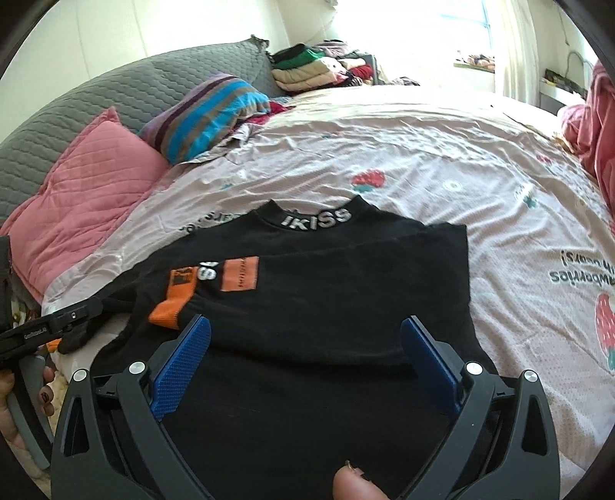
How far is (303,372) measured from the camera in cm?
17.1

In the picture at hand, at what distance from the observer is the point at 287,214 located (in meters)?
0.334

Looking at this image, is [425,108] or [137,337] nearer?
[137,337]

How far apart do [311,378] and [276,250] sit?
0.163 metres

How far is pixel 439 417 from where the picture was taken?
4.60 inches

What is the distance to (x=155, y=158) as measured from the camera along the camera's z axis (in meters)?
0.663

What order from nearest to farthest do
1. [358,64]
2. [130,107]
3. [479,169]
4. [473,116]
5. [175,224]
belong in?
[479,169], [175,224], [473,116], [130,107], [358,64]

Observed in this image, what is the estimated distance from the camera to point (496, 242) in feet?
0.730

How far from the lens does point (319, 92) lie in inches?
51.79

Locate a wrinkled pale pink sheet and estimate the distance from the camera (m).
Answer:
(404, 154), 0.419 m

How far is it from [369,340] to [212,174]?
1.755 feet

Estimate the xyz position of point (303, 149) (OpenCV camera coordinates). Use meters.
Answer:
(-0.006, -0.242, 0.518)

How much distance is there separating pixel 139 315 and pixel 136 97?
101.6 centimetres

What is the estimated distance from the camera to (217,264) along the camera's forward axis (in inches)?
10.96

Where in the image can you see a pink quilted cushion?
[88,188]

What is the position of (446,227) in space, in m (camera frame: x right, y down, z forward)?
(0.162, -0.029, 0.236)

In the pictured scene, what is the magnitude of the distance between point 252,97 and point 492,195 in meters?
0.969

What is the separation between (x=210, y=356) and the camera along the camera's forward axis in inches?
7.59

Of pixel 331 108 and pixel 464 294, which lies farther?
pixel 331 108
